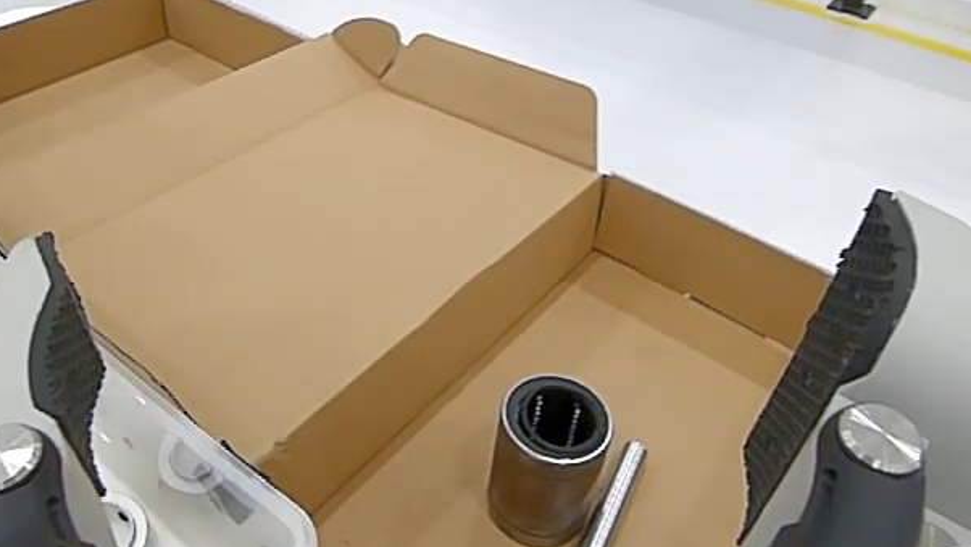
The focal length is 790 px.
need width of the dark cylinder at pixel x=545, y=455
4.7 centimeters
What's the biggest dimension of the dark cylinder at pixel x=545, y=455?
8.1 centimeters
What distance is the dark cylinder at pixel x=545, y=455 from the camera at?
33.9 centimeters
